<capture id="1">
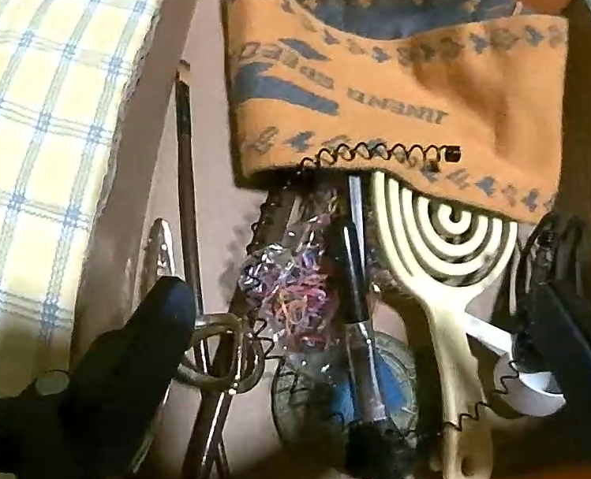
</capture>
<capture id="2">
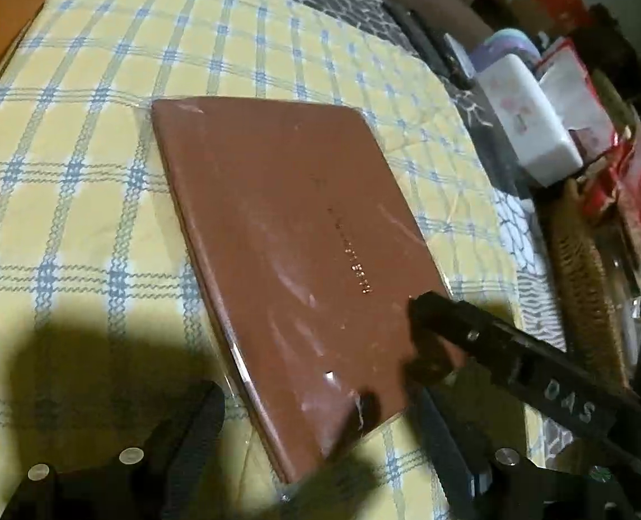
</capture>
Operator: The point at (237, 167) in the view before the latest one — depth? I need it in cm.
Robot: 23.9
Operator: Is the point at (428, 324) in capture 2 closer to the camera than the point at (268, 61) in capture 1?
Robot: Yes.
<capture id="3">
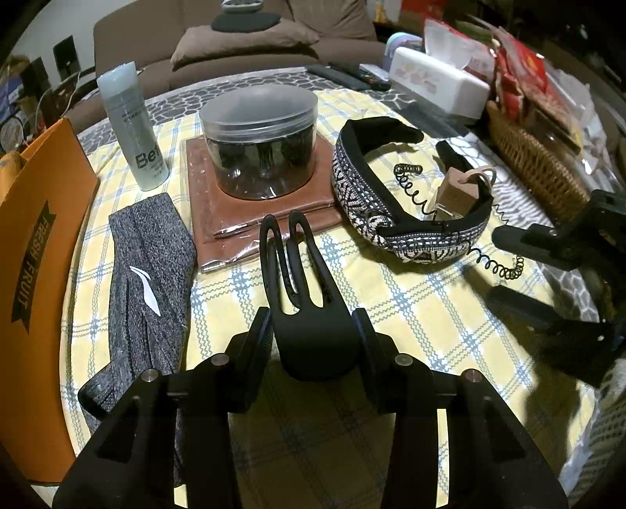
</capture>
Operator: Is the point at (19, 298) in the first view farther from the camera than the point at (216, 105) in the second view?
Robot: Yes.
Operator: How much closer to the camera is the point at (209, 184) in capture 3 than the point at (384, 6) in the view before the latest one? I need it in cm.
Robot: 22.5
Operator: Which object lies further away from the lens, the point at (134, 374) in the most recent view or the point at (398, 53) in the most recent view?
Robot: point at (398, 53) in the most recent view
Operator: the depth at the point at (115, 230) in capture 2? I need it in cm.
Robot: 11.6
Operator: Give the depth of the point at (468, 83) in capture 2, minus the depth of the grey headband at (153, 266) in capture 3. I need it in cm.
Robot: 28.6
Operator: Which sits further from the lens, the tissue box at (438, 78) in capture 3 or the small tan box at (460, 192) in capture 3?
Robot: tissue box
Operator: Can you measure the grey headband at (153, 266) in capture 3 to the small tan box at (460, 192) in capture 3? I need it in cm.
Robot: 19.7
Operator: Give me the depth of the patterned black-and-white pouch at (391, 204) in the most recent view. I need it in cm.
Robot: 12.4
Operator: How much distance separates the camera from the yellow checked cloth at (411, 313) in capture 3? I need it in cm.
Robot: 13.0
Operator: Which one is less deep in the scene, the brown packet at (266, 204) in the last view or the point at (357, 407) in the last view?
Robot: point at (357, 407) in the last view
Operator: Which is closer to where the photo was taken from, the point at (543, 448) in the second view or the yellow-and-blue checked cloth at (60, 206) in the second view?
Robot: yellow-and-blue checked cloth at (60, 206) in the second view
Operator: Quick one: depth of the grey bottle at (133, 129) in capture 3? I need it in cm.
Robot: 13.6
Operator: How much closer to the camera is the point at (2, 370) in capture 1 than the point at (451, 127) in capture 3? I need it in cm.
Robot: 10.3
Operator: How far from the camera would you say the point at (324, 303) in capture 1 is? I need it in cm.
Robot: 20.6
